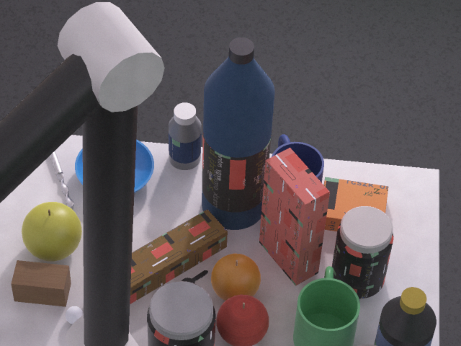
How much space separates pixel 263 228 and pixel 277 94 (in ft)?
3.460

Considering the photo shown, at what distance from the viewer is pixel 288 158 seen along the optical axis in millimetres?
1645

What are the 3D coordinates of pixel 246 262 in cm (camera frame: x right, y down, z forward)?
(2.1, 11.5, 169.0)

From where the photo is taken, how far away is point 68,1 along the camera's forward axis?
2.923 m

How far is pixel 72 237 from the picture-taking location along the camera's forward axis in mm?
1713

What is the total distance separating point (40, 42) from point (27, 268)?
122.5cm

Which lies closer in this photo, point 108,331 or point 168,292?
point 108,331

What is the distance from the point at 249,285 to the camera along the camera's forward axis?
1682 mm

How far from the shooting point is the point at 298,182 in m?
1.622

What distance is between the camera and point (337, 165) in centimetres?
186.8

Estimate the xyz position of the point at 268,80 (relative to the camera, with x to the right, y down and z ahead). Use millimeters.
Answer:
(47, -114, 1628)

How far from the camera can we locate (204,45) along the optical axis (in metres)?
2.852

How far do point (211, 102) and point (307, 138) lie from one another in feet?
3.582

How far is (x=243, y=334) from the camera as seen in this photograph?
5.369 ft

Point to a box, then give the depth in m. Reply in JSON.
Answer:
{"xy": [176, 253], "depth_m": 1.720}

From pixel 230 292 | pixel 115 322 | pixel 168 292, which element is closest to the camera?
pixel 115 322

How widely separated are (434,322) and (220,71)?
0.397m

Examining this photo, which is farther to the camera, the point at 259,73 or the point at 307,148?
the point at 307,148
